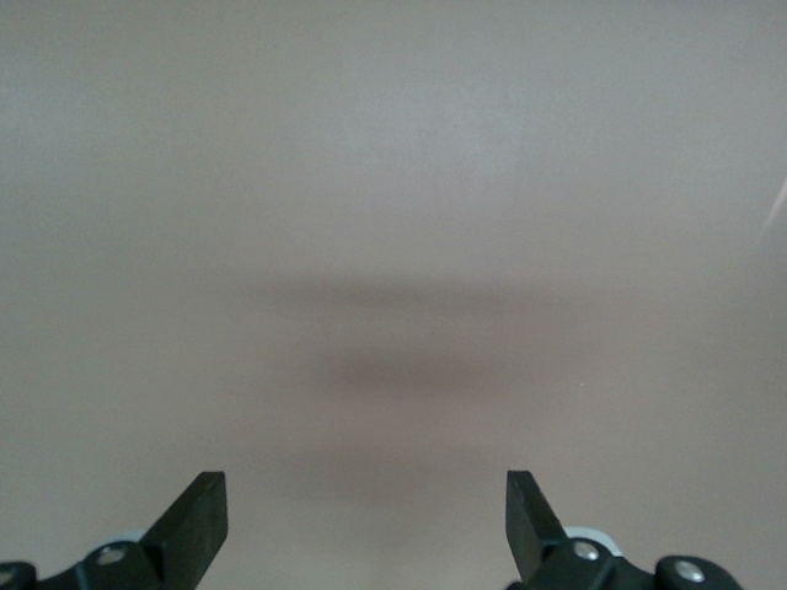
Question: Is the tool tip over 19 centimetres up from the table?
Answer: Yep.

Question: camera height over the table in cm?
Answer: 52.0 centimetres.

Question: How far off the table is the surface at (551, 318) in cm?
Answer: 0.0 centimetres.

